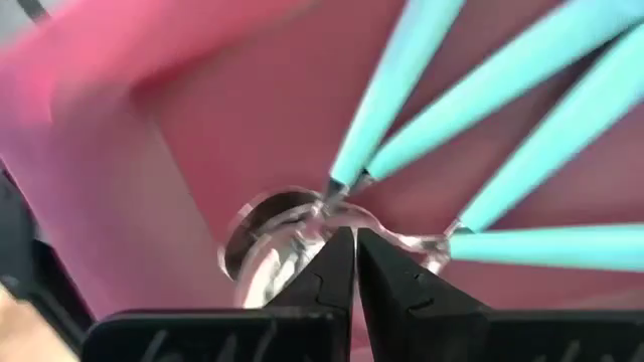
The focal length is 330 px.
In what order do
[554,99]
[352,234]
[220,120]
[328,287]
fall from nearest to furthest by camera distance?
1. [328,287]
2. [352,234]
3. [554,99]
4. [220,120]

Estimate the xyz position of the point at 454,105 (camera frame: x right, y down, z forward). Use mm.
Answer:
(48, -29, 120)

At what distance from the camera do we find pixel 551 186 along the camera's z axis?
5.10 inches

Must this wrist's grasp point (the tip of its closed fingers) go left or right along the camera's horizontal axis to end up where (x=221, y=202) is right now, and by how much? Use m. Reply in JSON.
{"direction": "left", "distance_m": 0.060}

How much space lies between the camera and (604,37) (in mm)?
108

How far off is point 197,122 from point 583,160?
0.530 ft

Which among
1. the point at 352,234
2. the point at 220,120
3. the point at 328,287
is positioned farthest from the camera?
the point at 220,120

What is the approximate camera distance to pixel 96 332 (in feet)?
0.115

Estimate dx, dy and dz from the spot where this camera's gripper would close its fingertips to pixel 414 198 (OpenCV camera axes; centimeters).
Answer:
(2.8, -1.3, 2.8)

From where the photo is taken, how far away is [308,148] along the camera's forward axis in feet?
0.478

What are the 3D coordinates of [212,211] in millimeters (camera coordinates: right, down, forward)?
(-55, 14, 160)

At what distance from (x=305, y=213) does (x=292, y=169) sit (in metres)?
0.021

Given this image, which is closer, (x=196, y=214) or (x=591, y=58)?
(x=591, y=58)

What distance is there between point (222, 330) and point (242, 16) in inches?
5.02

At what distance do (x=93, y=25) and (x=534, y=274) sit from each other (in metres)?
0.206

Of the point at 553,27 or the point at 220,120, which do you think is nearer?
the point at 553,27

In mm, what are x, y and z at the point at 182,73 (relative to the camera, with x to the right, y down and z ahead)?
(-63, -49, 143)

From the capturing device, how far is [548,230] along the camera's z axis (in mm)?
124

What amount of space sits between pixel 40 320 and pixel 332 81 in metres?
0.224

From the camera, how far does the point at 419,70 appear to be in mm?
118

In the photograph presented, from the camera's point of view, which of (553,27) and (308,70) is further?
(308,70)

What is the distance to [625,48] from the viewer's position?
0.106 metres

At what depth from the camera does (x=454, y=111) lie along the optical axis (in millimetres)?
120

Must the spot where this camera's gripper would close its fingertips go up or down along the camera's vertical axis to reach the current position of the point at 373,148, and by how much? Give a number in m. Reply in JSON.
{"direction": "up", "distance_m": 0.033}

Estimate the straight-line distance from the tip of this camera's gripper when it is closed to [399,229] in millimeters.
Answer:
38

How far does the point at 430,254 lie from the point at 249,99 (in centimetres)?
10.3

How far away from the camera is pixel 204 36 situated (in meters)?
0.132
